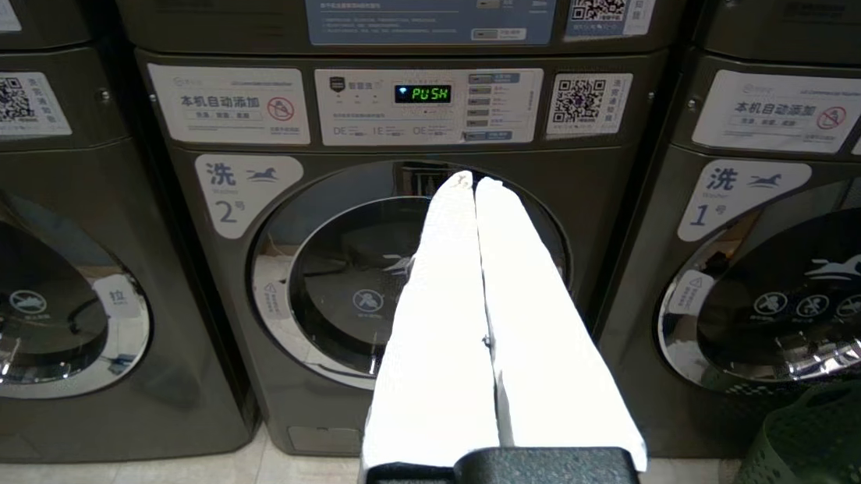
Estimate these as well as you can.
> Does hugging the left side of the frame give more or less clearance from the washer at [767, 302] than hugging the right side?
Options: less | more
more
> Measuring sideways from the laundry basket at [841, 443], which edge of the frame, left or right, could a ruler reach only in the longest distance?
Options: right | left
left
